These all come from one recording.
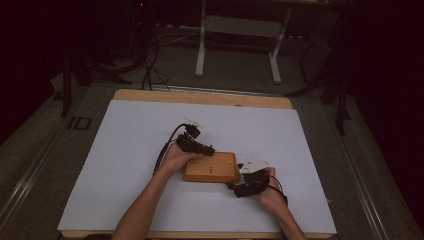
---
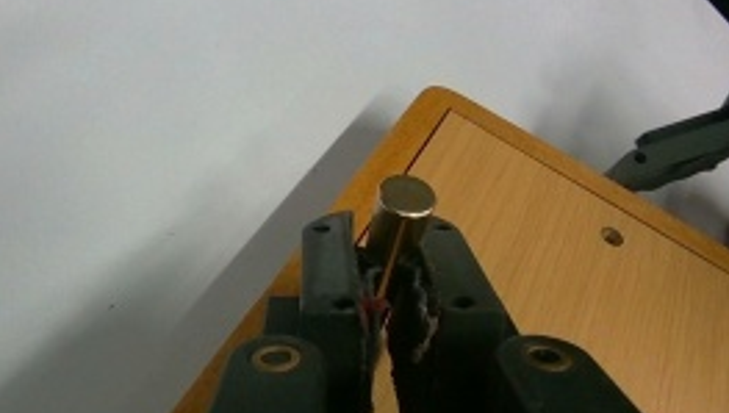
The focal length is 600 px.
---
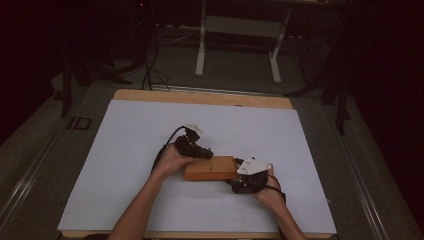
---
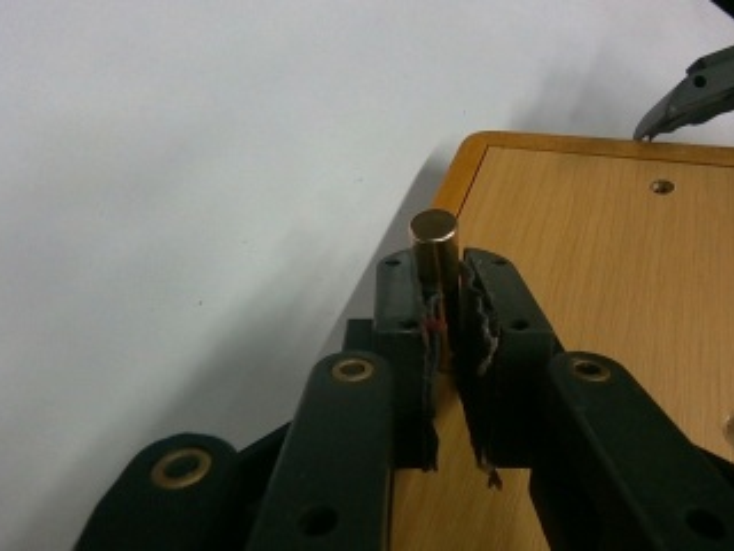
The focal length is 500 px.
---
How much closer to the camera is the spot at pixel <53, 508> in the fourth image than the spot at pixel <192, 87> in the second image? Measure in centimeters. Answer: 4.8 cm
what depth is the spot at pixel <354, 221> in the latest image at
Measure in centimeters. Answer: Roughly 14.8 cm
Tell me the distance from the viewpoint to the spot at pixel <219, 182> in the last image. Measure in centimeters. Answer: Roughly 13.8 cm
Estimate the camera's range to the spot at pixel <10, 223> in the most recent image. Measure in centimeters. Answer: Roughly 11.4 cm
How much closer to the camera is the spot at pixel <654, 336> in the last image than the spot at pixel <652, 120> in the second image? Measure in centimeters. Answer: 18.6 cm
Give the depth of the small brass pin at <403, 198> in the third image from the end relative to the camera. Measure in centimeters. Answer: Roughly 8.3 cm
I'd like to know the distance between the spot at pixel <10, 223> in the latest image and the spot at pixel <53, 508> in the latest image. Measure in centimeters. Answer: Roughly 6.2 cm
